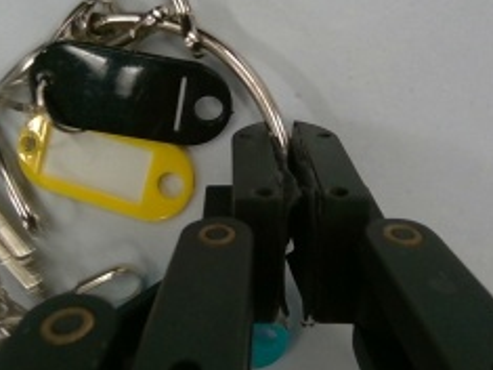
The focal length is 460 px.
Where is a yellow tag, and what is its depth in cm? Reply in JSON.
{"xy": [124, 173], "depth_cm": 12.2}
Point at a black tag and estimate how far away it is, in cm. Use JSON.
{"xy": [126, 93], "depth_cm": 11.3}
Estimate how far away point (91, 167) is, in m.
0.124
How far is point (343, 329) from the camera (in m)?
0.116
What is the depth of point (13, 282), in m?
0.131
